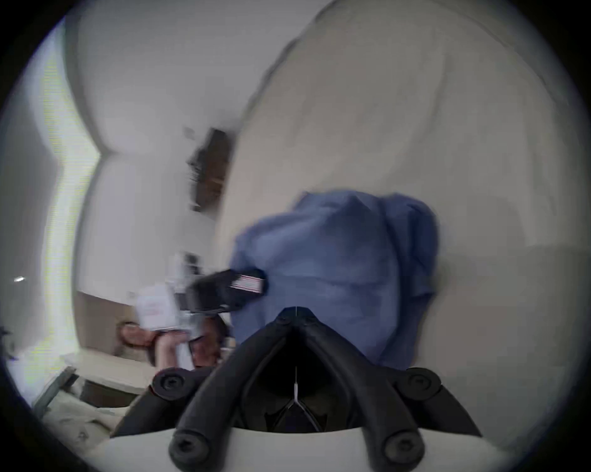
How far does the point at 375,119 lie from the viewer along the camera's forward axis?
0.590ft

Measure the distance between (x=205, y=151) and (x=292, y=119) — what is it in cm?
175.2

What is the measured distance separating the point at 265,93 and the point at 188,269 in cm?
124.4

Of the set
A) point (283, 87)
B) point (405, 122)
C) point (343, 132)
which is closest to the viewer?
point (405, 122)

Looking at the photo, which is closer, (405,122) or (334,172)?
(405,122)

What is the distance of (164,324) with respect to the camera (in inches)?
7.56

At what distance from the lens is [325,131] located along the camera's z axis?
0.276 meters

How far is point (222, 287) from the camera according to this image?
0.214m

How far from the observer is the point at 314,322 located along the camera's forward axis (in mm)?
84

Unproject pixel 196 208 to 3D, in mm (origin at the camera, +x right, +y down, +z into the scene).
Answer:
(-1293, -361, 2084)

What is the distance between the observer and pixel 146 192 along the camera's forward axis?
1738 millimetres

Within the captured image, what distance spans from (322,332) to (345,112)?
0.295 meters

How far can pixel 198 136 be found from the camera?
147.2 cm

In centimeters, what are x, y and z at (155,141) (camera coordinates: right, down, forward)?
(-156.7, -106.0, 141.8)

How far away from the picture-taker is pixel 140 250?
166.9cm

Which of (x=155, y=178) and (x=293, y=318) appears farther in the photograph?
(x=155, y=178)

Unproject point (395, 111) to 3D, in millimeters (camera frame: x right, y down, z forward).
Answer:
(116, -144, 152)

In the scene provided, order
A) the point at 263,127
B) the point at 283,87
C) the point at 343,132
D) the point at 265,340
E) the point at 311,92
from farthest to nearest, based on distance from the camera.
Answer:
1. the point at 263,127
2. the point at 283,87
3. the point at 311,92
4. the point at 343,132
5. the point at 265,340

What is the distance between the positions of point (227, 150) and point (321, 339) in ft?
6.046

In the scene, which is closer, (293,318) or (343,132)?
(293,318)

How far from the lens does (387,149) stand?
16.5 centimetres

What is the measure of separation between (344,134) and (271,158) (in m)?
0.335

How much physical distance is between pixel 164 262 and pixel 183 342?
2.183 metres
